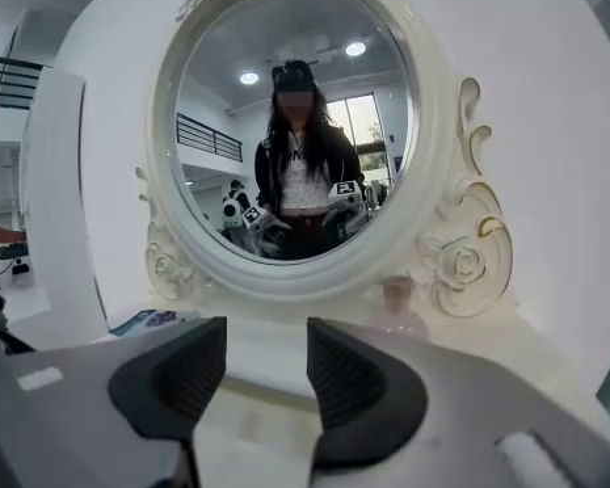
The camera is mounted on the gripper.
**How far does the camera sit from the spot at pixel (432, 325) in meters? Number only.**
0.251

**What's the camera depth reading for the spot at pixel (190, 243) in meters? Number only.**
0.315

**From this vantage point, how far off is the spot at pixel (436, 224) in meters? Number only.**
0.227

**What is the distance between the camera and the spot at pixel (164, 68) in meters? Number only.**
0.253

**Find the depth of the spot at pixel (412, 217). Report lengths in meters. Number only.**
0.225

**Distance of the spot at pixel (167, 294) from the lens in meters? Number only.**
0.366

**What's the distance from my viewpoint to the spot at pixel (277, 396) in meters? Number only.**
0.262

